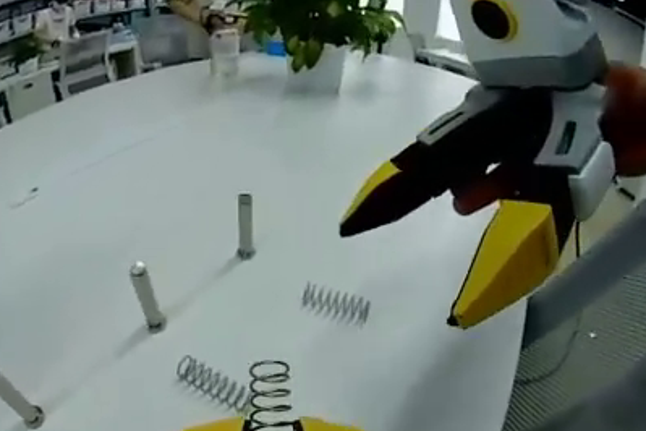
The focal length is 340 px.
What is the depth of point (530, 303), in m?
0.270
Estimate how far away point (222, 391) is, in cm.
20.6
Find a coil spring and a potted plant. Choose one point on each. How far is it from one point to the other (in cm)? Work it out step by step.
Coil spring: at (342, 305), depth: about 26.2 cm
Potted plant: at (324, 17), depth: about 58.9 cm
Difference across the image: about 56.1 cm
Depth difference = 58.9 - 26.2 = 32.7 cm
Distance = sqrt(difference across the image^2 + depth difference^2) = sqrt(56.1^2 + 32.7^2) = 64.9 cm
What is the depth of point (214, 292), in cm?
27.0
